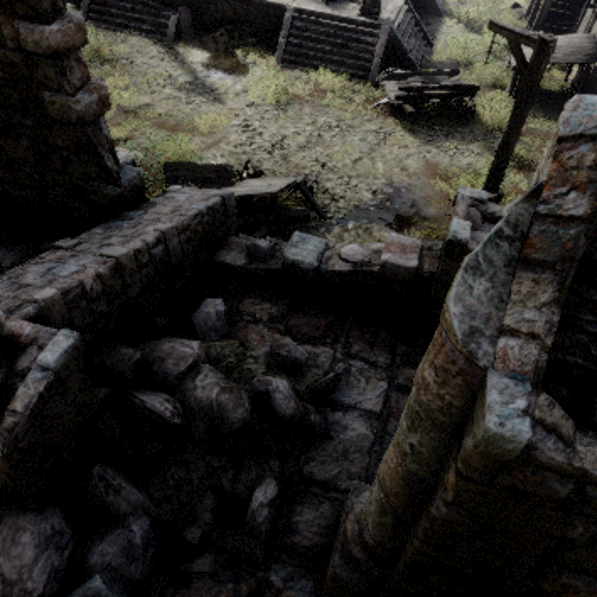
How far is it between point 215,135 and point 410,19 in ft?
37.8

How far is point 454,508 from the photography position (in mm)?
3277

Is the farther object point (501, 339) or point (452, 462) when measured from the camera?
point (452, 462)

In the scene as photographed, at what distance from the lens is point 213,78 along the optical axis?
19.8 metres

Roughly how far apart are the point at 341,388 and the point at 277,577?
9.43 ft

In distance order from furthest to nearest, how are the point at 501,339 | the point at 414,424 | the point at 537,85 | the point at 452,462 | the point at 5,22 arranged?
the point at 537,85, the point at 5,22, the point at 414,424, the point at 452,462, the point at 501,339

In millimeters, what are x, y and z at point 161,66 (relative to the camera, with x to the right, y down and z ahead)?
(-4827, -8178, 20125)

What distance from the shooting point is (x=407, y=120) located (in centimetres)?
1870

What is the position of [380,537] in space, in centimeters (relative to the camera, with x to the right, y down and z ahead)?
(73, 211, 457)

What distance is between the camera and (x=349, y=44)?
2075cm

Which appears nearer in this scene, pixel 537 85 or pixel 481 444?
pixel 481 444

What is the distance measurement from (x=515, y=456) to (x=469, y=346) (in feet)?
2.03

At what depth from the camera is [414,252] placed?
8534 mm

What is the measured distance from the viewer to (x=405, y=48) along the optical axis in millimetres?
20907

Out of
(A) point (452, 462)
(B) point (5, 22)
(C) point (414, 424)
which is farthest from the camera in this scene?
(B) point (5, 22)

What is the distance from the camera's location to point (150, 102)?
18118 millimetres

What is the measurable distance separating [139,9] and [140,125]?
26.8ft

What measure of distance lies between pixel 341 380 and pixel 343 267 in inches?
74.9

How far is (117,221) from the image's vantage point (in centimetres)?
912

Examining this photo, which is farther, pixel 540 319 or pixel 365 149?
pixel 365 149

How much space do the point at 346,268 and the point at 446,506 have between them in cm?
581

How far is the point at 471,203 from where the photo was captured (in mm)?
8246

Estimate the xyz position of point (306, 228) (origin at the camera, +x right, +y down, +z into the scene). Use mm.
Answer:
(236, -1731, 13892)
